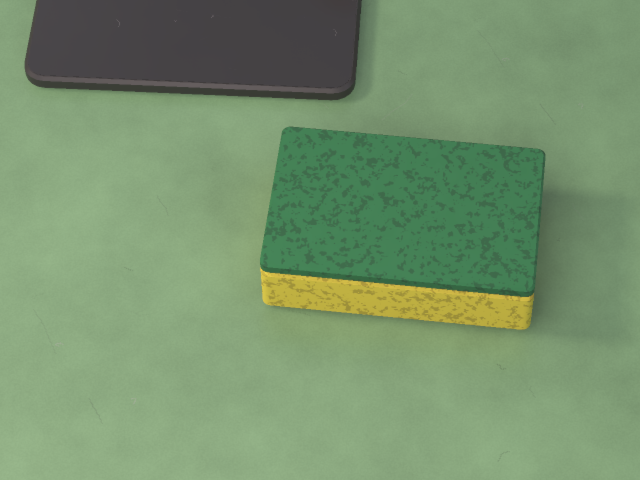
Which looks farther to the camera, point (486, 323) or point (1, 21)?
point (1, 21)

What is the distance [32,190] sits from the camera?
3.050 feet

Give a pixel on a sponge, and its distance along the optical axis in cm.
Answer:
(403, 227), 87.6 cm

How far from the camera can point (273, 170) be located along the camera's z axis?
0.934 m

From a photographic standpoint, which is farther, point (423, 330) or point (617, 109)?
point (617, 109)

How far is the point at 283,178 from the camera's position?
89.1 centimetres

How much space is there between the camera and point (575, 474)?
84.4 centimetres

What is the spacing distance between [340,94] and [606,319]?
0.539 feet

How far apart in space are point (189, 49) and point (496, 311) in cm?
20.1

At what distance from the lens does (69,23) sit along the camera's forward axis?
38.36 inches

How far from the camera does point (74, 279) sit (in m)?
0.902

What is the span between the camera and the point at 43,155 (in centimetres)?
94.1

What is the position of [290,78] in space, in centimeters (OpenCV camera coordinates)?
(-1.3, -7.4, 95.3)

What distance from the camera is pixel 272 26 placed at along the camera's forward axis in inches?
38.24

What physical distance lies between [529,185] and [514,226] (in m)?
0.023

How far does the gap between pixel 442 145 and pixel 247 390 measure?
136 mm

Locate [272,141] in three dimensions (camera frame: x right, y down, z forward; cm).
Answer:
(-2.1, -4.5, 94.3)

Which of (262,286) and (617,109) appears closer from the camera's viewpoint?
(262,286)
